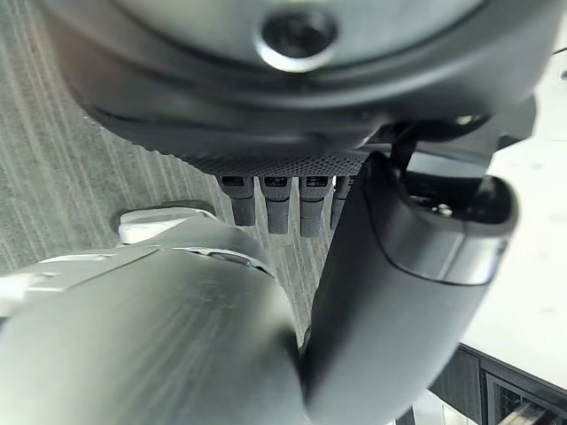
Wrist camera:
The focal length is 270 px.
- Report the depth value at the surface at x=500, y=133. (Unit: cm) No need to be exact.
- 6 cm
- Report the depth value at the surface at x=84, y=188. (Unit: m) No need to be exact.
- 0.50 m
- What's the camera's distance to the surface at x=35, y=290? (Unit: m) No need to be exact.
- 0.08 m
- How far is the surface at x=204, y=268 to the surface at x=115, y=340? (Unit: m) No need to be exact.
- 0.05 m
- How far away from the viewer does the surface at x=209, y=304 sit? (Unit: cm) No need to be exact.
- 9 cm
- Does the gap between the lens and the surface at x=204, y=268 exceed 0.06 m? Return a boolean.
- True
